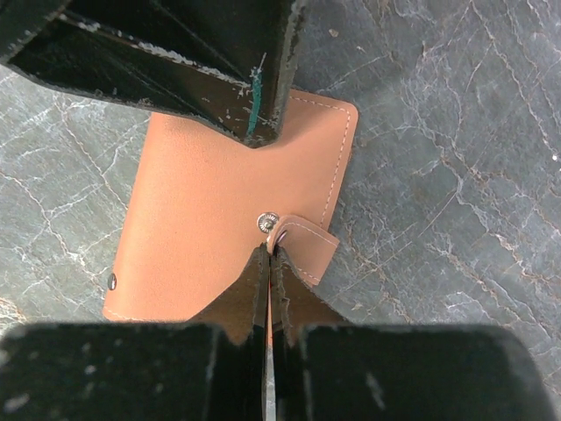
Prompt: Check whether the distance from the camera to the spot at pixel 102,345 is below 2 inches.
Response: yes

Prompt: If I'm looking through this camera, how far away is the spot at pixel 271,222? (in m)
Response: ~0.152 metres

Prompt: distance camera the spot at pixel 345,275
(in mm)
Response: ~176 millimetres

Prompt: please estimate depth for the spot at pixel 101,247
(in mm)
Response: ~160 millimetres

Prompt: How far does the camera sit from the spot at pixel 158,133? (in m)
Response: ~0.142 metres

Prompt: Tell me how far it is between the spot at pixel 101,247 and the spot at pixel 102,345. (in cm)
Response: ~14.2 centimetres

